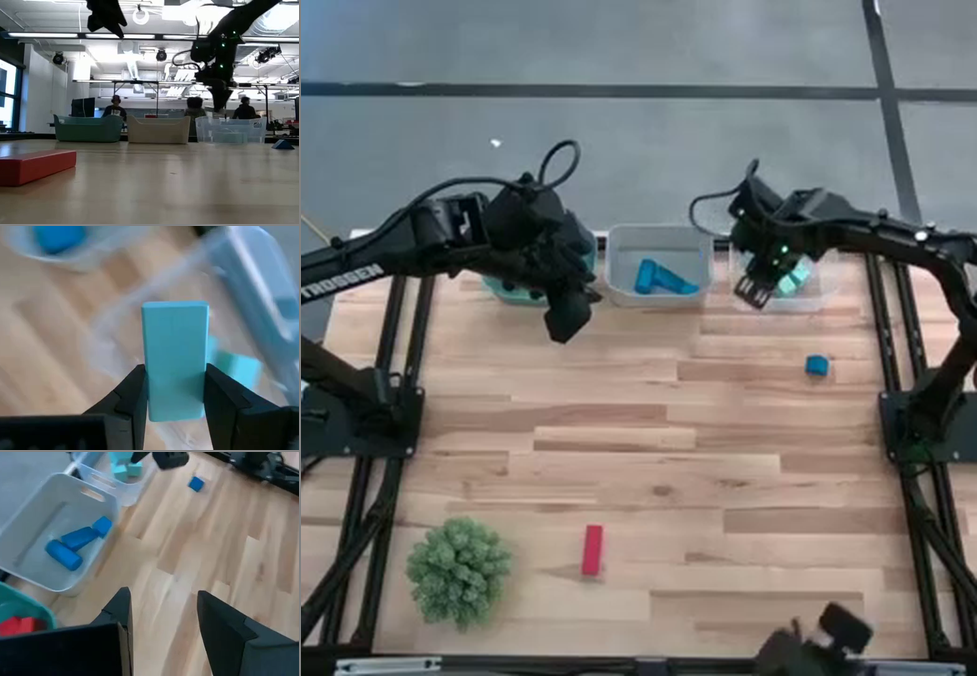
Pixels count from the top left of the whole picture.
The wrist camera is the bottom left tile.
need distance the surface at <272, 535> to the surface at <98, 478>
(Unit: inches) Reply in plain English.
Just about 16.7 inches.

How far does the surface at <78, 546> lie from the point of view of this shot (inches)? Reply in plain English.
Around 15.4 inches.

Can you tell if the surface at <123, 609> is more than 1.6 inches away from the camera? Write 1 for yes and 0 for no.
1

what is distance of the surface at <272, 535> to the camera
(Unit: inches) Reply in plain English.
Estimated at 18.8 inches.

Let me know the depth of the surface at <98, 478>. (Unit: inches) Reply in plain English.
16.2 inches from the camera.

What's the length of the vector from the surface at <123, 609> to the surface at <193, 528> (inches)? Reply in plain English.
approx 16.1 inches

